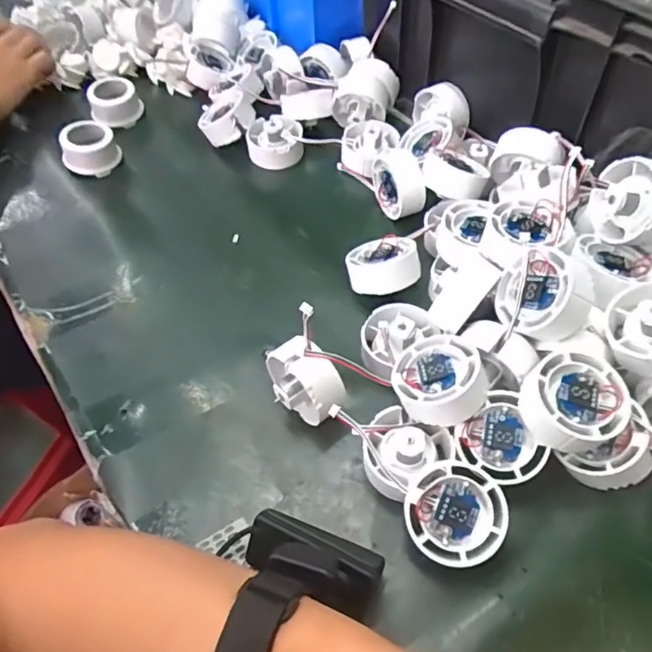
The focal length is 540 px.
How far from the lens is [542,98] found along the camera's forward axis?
1.397 feet

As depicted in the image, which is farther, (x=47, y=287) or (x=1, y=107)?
(x=1, y=107)

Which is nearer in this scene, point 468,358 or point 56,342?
point 468,358

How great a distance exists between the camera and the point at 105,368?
389mm

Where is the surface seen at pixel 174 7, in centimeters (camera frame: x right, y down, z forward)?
(-18.3, -38.4, 66.0)

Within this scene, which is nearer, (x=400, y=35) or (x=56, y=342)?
(x=56, y=342)

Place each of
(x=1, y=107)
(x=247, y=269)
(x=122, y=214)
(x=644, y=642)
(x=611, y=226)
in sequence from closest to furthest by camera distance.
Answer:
(x=644, y=642) < (x=611, y=226) < (x=247, y=269) < (x=122, y=214) < (x=1, y=107)

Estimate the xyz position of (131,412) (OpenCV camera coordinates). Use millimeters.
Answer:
(-133, 59, 372)

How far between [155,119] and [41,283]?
0.26 metres

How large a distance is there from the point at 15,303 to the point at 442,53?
432mm

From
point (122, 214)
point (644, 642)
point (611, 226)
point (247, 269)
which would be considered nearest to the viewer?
point (644, 642)

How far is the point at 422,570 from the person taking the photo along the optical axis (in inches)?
11.95

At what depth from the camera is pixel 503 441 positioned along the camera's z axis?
32.2 cm

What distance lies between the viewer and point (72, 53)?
2.116 ft

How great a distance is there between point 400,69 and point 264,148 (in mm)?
156

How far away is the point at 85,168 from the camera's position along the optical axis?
1.729 feet

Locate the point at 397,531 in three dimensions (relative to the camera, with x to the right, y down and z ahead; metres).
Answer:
(0.042, 0.122, 0.319)

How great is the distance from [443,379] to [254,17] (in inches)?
20.97

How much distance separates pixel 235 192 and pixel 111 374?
226 millimetres

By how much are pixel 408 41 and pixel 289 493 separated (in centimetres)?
43.5

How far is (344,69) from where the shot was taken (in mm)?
559

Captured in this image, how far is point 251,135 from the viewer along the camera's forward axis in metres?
0.53

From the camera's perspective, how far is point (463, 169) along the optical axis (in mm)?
447
